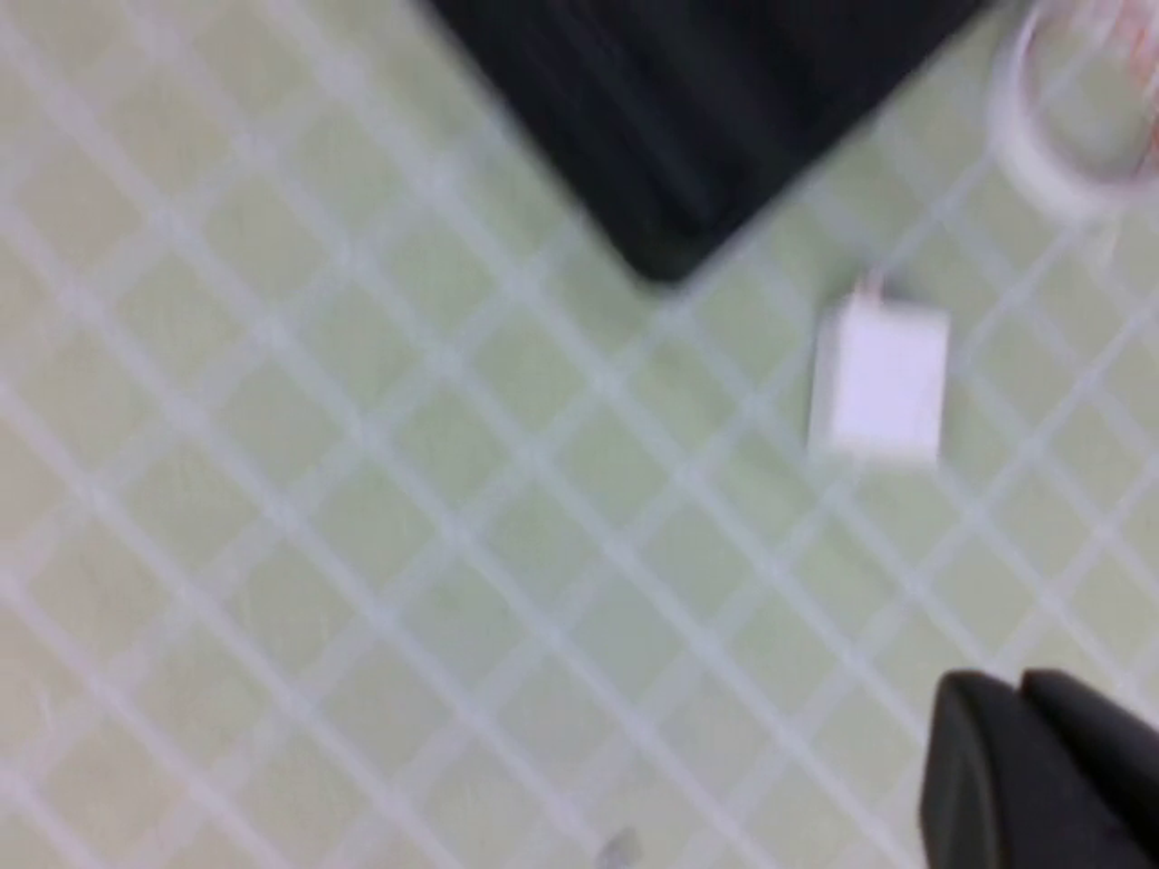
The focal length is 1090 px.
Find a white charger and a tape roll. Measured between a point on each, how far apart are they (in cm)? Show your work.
White charger: pixel (881, 384), depth: about 42.4 cm
Tape roll: pixel (1069, 109), depth: about 49.1 cm
Gap in the image plane: about 16.2 cm
Depth gap = 49.1 - 42.4 = 6.7 cm
Straight-line distance = sqrt(gap in the image plane^2 + depth gap^2) = sqrt(16.2^2 + 6.7^2) = 17.5 cm
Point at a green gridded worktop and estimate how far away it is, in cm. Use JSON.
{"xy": [363, 542], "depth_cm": 39.7}
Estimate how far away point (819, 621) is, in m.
0.437
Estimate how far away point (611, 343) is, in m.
0.427
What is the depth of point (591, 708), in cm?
41.1
